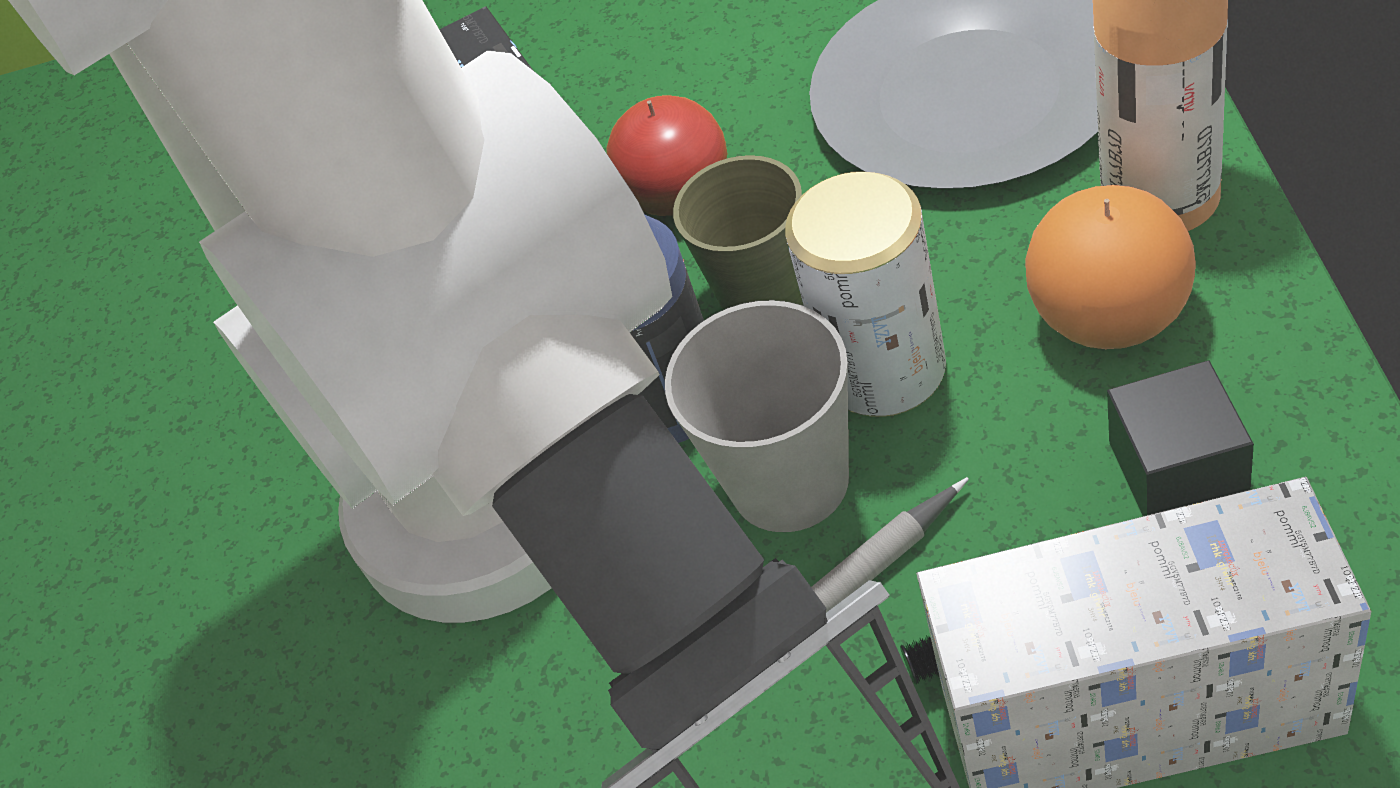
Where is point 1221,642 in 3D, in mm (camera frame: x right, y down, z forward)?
(199, 95, 624)

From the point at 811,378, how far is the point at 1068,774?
23.6cm

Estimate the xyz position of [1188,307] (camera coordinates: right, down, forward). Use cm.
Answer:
(25.7, -4.5, 85.7)

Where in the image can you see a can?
[871,286]

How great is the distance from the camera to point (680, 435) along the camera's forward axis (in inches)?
34.34

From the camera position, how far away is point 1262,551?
0.643 metres

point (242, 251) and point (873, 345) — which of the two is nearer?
point (242, 251)

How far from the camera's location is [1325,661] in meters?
0.645

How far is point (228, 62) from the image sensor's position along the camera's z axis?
456 mm

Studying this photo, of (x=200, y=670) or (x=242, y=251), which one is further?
(x=200, y=670)

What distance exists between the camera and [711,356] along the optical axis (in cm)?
81.0

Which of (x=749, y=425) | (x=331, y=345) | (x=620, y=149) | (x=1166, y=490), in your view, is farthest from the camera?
(x=620, y=149)

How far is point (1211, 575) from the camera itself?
2.105 feet

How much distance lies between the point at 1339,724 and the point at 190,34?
0.533m

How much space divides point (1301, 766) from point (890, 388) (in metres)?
0.266

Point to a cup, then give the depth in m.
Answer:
(738, 218), 0.913 m

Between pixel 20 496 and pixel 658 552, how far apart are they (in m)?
0.589

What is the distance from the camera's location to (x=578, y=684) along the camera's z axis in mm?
799

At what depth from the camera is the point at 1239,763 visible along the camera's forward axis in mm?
702
